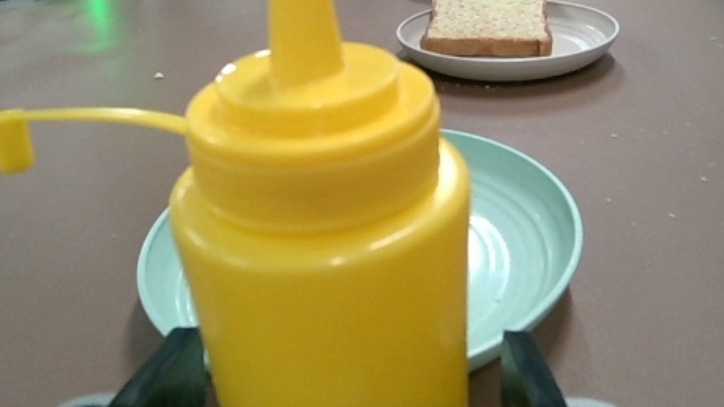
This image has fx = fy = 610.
Q: left/right distance from the fingertips to the mint-green plate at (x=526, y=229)
(in inches) Reply in plain English.
A: 2.9 inches to the right, approximately.
Q: If the end effector travels 8 inches straight along where it's pointed, does it stop short of the mint-green plate?
A: no
Q: Camera distance of the bottle at (x=319, y=204), in inches? Reply in plain English.
A: 3.0 inches, roughly.
